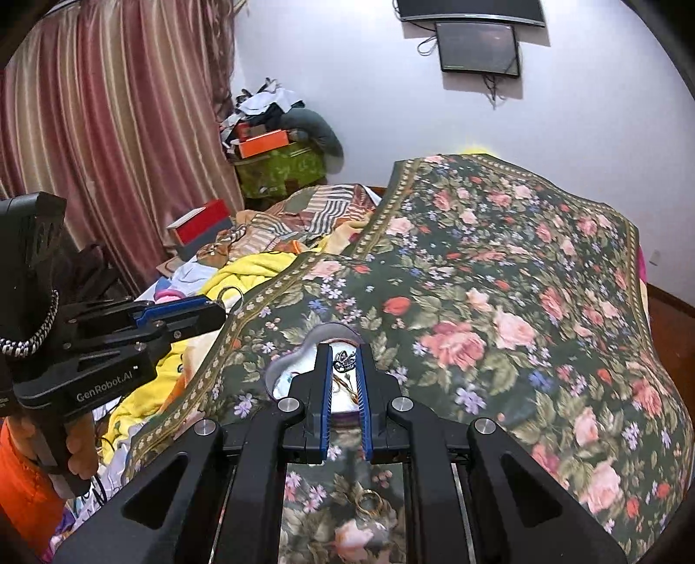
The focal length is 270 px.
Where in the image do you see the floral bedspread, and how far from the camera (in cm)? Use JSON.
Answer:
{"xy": [500, 304], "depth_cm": 26.7}

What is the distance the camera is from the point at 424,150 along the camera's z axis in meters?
1.318

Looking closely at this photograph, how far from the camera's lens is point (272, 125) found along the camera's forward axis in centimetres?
131.0

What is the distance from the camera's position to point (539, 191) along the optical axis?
1.712 ft

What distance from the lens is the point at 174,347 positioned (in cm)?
42.6

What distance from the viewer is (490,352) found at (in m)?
0.225

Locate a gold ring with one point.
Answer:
[369,503]

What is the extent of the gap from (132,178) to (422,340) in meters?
1.732

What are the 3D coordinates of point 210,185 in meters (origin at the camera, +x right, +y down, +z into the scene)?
(-0.852, -0.672, 1.545)

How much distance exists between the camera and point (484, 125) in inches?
40.44

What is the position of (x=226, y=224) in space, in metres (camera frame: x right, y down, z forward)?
(-0.515, -0.290, 1.143)

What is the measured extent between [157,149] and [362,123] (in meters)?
1.296

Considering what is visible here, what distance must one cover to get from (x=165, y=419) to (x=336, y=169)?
1.768 meters

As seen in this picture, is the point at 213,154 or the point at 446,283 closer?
the point at 446,283

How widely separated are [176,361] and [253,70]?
2.081 metres

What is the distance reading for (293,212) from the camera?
42.01 inches

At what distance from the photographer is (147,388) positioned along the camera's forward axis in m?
0.381

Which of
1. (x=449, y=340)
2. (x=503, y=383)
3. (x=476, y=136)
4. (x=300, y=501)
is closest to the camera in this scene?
(x=300, y=501)

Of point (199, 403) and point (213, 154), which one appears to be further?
point (213, 154)
